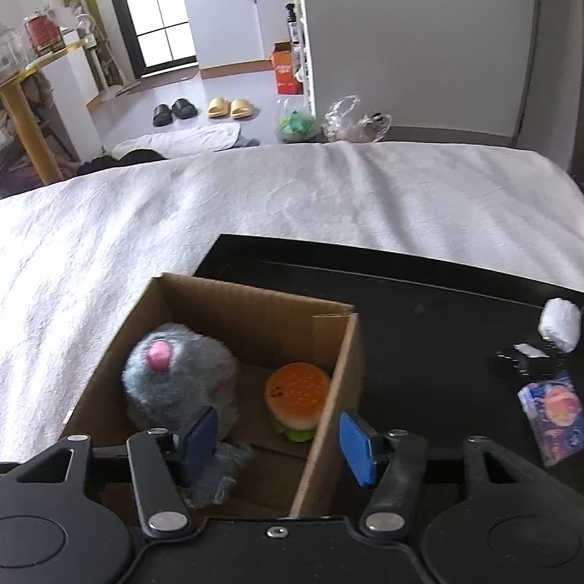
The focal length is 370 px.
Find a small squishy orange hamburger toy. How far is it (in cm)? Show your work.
Position in the image: (298, 396)
Endpoints: (283, 435), (304, 362)
Size in the image = √((304 − 283)² + (435 − 362)²) = 76 px
Real size ≈ 5.3 cm
Depth = focal length × real size / size in the image = 370 × 5.3 / 76 = 25.8 cm
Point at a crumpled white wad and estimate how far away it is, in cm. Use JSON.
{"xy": [560, 324], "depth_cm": 25.7}
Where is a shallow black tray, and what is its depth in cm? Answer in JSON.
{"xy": [441, 307], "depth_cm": 31.5}
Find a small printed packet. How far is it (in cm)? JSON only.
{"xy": [558, 416], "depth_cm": 22.0}
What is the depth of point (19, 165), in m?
1.078
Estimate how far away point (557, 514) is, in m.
0.048
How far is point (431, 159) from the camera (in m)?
0.460
